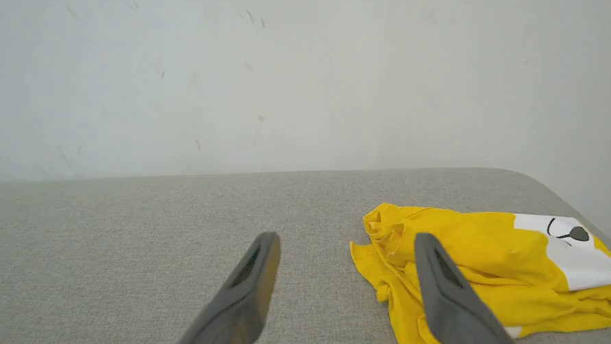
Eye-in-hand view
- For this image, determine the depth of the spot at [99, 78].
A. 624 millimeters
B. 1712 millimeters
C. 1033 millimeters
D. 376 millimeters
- A.
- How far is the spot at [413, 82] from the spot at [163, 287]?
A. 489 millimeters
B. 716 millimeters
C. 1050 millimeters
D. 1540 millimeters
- A.
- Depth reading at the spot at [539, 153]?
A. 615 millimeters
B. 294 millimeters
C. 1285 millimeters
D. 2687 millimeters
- A.
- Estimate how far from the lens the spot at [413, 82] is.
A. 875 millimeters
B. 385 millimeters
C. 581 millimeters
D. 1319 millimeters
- C.
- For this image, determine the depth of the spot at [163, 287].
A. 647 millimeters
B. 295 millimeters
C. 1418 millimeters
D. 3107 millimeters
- B.
